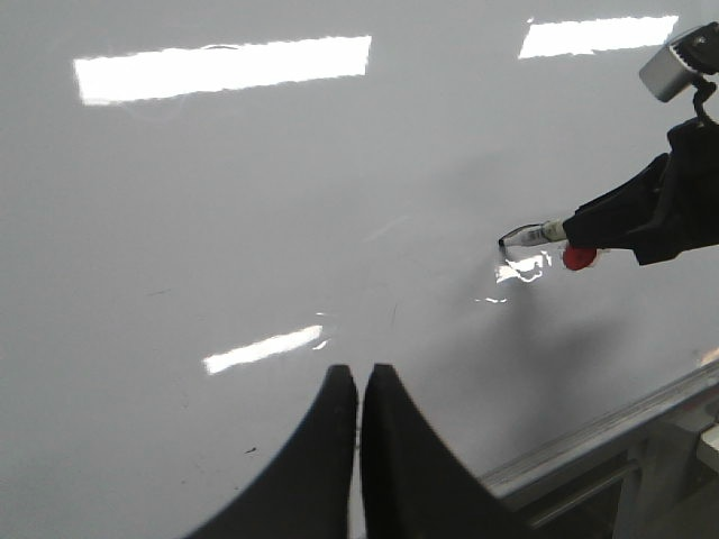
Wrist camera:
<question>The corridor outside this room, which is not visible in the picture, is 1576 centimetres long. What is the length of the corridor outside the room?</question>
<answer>1576 centimetres</answer>
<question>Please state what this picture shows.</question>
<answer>The picture shows a glossy pale surface reflecting bright lights, with a black mechanical gripper reaching in from the right and two dark gripper fingers at the bottom.</answer>
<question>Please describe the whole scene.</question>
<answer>A large, smooth, pale board fills most of the view, and bright patches of light are reflected on it. On the right, a black gripper holds a slender, whitish object with a dark tip near the surface, and something red is visible beside it. Two dark fingers extend into the view from the bottom edge.</answer>
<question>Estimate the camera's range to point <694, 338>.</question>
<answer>about 0.519 metres</answer>
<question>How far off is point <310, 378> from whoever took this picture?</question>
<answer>about 0.363 metres</answer>
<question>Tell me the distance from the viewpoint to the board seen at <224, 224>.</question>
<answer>about 0.364 metres</answer>
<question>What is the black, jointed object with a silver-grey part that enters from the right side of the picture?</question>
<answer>It appears to be a robotic gripper.</answer>
